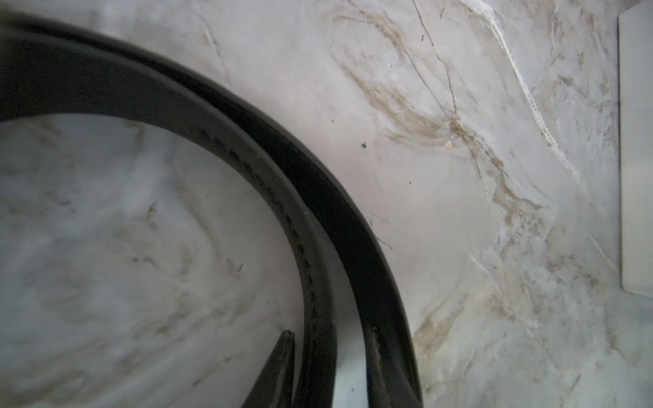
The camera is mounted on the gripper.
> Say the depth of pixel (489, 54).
Maybe 17.0 cm.
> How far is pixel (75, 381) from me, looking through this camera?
Roughly 7.3 cm.
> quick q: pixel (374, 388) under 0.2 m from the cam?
Yes
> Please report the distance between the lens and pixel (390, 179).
Roughly 12.6 cm.
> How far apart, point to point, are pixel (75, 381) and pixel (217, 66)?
The distance is about 11.5 cm.
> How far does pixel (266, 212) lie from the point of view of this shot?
9.9 cm.
